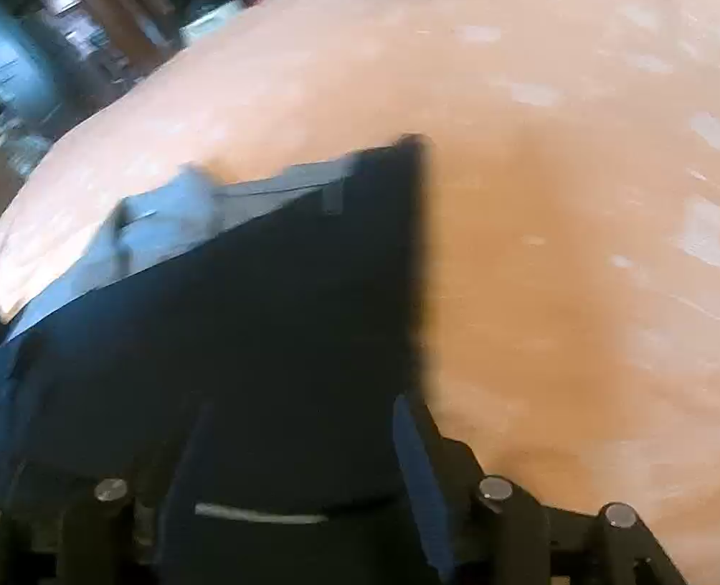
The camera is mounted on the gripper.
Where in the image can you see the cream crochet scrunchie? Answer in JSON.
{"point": null}

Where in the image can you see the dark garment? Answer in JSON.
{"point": [270, 331]}

